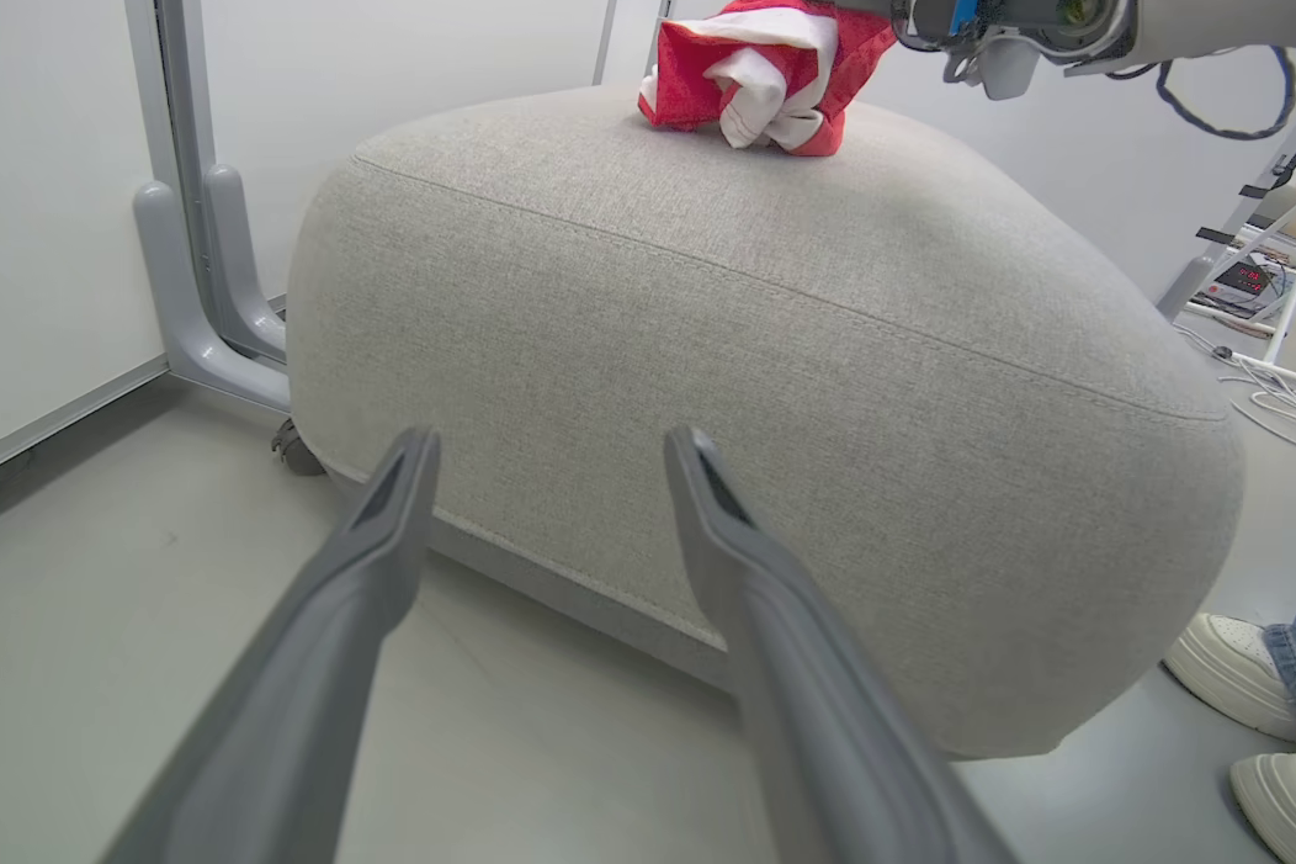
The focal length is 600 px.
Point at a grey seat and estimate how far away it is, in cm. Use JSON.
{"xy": [769, 385], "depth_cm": 29.0}
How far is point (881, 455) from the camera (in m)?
0.28
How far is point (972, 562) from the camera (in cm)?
28.0
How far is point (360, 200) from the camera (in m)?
0.36
